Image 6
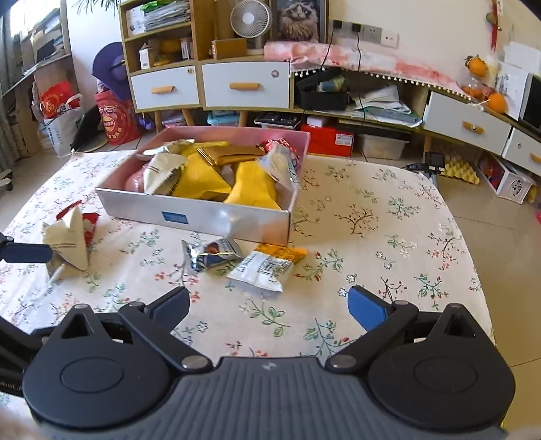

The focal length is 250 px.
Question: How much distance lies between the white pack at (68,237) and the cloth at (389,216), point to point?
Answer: roughly 379 mm

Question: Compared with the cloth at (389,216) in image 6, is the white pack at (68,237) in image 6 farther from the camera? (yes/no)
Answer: No

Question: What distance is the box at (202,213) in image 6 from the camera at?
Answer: Estimated at 243 mm.

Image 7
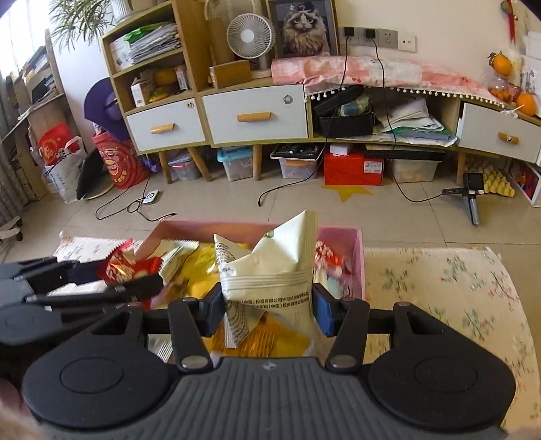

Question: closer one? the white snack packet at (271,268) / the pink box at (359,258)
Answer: The white snack packet is closest.

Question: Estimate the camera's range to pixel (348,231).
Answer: Somewhere near 245 mm.

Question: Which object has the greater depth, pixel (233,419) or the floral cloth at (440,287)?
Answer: The floral cloth at (440,287) sits farther back.

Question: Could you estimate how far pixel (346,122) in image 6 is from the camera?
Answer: About 899 mm.

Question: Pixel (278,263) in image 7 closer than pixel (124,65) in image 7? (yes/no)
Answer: Yes

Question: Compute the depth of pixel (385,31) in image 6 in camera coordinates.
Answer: 773 mm.

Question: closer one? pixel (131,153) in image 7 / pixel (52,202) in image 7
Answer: Pixel (131,153) in image 7 sits closer.

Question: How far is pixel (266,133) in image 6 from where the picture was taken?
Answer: Somewhere near 366 mm.

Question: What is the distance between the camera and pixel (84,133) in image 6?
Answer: Depth: 1169 mm.

